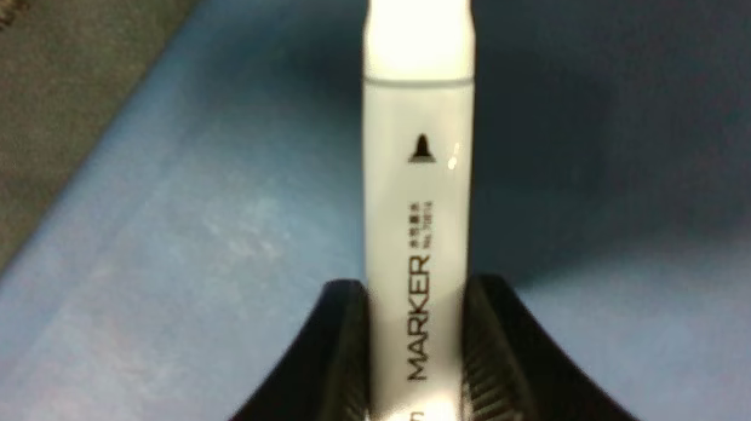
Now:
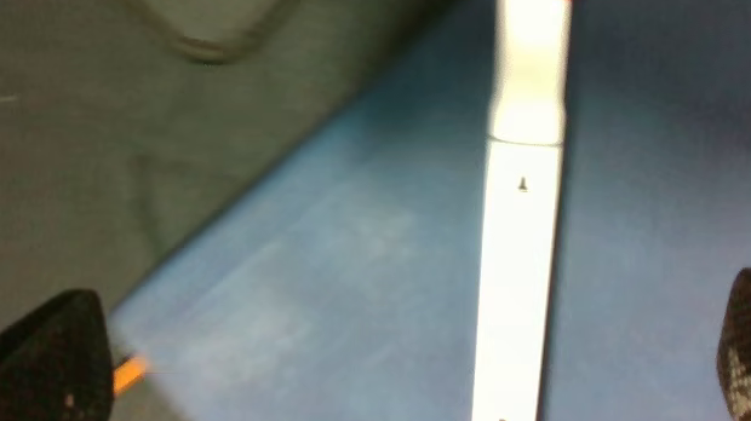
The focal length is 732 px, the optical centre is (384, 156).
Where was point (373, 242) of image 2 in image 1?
[234, 245]
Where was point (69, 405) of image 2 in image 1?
on the gripper
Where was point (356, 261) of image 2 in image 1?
[217, 273]
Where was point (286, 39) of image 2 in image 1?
out of view
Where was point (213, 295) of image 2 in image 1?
[43, 339]
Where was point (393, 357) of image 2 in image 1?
hidden
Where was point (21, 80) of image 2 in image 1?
out of view
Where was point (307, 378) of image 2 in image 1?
out of view
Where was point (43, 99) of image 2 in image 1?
out of view
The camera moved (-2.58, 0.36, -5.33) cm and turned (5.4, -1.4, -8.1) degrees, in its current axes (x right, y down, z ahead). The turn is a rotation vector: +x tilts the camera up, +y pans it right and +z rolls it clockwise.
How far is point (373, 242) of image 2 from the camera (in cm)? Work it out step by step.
Match in image 1: (234, 245)
Lens distortion: small
Corrected for the turn = (234, 245) rotated by (-5.4, 1.4, 8.1) degrees = (234, 294)
Shift in x = 234 − 373 = -139 px
Pixels from centre = 234 − 384 = -150 px
Depth = (focal length × move right − pixels from centre × move ahead) ÷ shift = (732 × (-2.58) − (-150) × (-5.33)) ÷ (-139) = (-1888.56 − 799.5) ÷ (-139) = -2688.06 ÷ (-139) = 19.3 cm
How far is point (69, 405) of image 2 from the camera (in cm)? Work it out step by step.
Match in image 1: it moves with the camera, so can't triangulate
Estimated depth ≈ 8.9 cm
